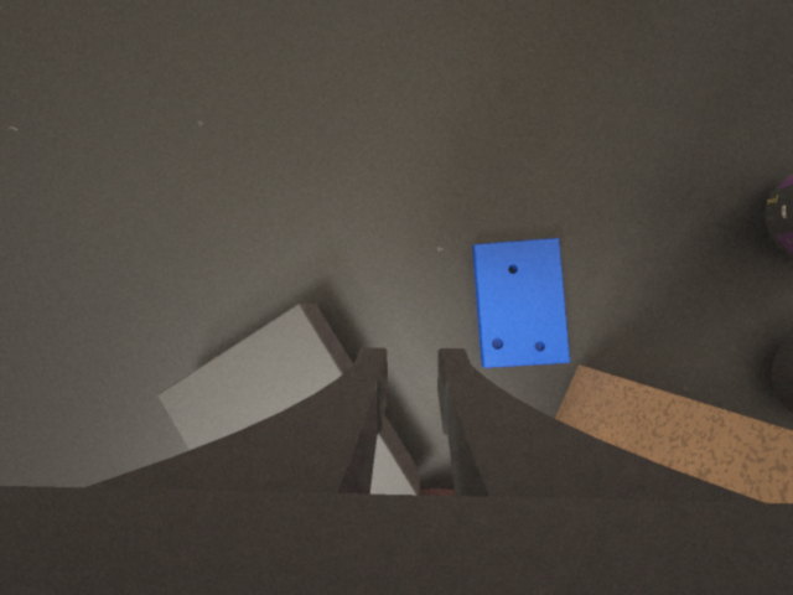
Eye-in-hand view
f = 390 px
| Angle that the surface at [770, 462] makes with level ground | 90 degrees |
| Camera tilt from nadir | 4 degrees |
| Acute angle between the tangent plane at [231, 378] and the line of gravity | 90 degrees |
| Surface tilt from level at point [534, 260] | 0 degrees |
